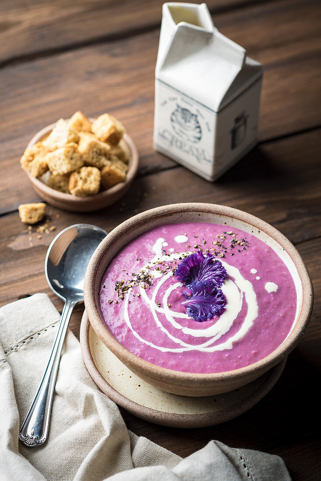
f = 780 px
Question: Does the camera see the ceramic saucer plate from a shorter distance than the crouton pile?
Answer: Yes.

Question: Compute the depth of the ceramic cream carton in camera coordinates. Tell me briefly.
Answer: 23.4 inches.

Question: Can you measure the ceramic saucer plate near x=164, y=400 to the spot at x=124, y=230? Tell me briefly.
Answer: roughly 4.6 inches

Question: For this photo, is the spot at x=5, y=118 or the spot at x=124, y=230 closer to the camera? Answer in a sentence.
Answer: The spot at x=124, y=230 is the nearer one.

Question: Nearer to camera: the spot at x=38, y=337, or the spot at x=291, y=42? Answer in a sentence.
Answer: Pretty sure it's the spot at x=38, y=337.

Question: Let me check the distance from the silver spoon near x=71, y=291 to the crouton pile near x=81, y=155. Answer in a sentence.
Answer: It's about 4.3 inches.

